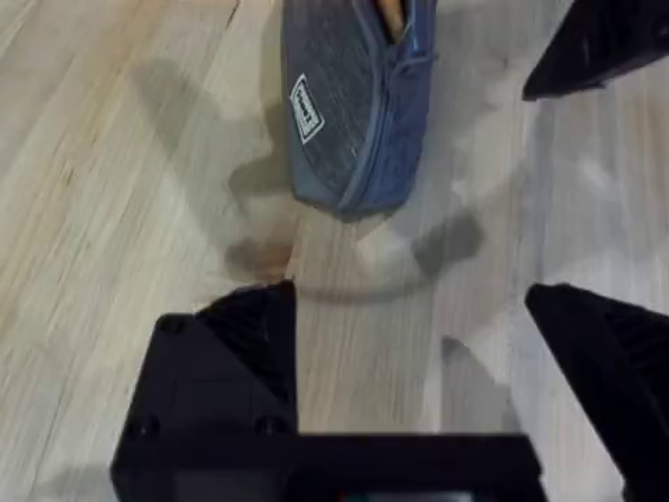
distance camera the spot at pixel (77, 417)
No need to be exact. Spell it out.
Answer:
Twenty-five centimetres
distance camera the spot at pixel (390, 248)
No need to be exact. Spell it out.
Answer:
Thirty-two centimetres
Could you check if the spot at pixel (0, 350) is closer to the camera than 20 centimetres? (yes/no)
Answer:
No
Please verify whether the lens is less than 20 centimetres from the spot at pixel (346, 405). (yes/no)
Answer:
No
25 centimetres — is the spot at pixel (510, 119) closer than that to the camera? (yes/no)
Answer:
No
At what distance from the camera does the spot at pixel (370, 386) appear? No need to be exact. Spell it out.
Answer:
Twenty-eight centimetres
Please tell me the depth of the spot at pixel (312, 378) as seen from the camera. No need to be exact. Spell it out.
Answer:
Twenty-eight centimetres
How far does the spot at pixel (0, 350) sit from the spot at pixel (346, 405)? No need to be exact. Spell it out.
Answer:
Nineteen centimetres
